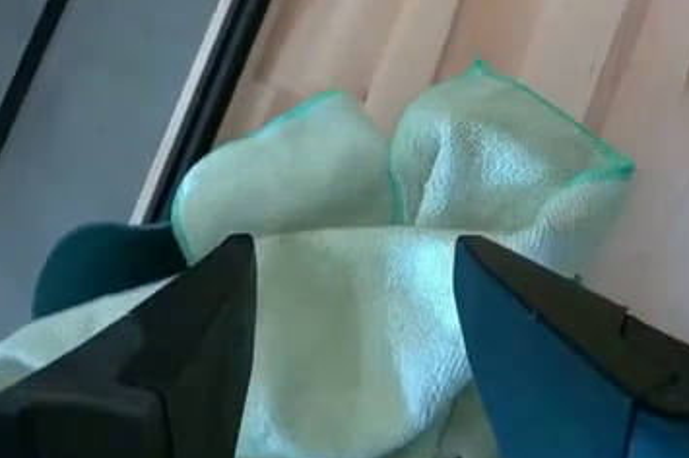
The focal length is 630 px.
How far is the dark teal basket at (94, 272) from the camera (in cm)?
34.1
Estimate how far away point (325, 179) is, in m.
0.335
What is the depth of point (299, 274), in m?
0.317
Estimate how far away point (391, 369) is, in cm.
27.1
